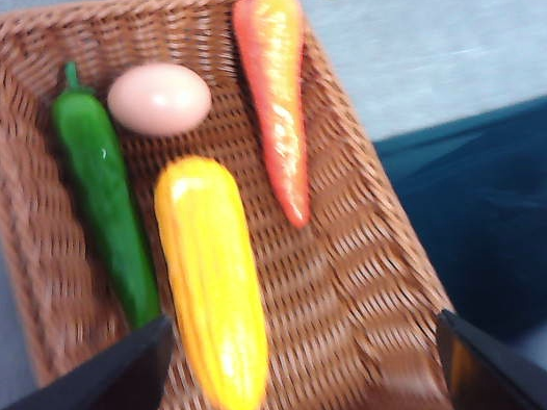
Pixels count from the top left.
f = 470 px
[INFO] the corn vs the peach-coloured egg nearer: the corn
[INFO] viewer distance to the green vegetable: 10 inches
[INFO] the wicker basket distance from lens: 11 inches
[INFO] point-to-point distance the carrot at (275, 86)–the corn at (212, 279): 5 inches
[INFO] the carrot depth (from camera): 11 inches
